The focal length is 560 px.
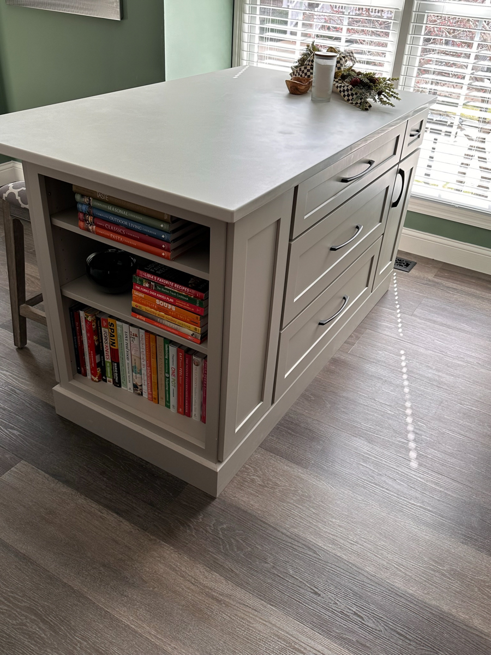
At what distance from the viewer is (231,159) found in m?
1.35

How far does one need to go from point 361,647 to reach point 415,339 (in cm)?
139

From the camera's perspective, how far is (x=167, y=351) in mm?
1568

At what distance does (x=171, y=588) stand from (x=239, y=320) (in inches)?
26.7

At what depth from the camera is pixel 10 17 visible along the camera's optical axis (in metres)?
3.11

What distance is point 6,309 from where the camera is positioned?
2.39 meters

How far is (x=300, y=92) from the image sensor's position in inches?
81.0

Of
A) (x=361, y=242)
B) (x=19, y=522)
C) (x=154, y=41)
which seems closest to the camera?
(x=19, y=522)

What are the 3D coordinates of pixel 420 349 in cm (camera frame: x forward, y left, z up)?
(234, -74, -9)

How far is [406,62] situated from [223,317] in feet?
7.06

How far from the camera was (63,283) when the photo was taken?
162 centimetres

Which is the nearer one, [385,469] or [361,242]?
[385,469]

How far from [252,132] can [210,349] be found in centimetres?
64

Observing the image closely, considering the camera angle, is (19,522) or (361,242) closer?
(19,522)

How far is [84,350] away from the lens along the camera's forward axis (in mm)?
1731

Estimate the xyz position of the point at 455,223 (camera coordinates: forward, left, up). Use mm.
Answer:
(2963, -1119, 553)

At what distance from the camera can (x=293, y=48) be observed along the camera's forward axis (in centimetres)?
303

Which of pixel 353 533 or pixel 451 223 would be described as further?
pixel 451 223

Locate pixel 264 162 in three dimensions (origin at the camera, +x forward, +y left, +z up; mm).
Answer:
(1342, -47, 396)

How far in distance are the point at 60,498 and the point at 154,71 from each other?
2.13 meters

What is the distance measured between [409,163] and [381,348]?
779mm

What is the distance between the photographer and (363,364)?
2.23 metres

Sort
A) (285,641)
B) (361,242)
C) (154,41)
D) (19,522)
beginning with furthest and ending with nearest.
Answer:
1. (154,41)
2. (361,242)
3. (19,522)
4. (285,641)
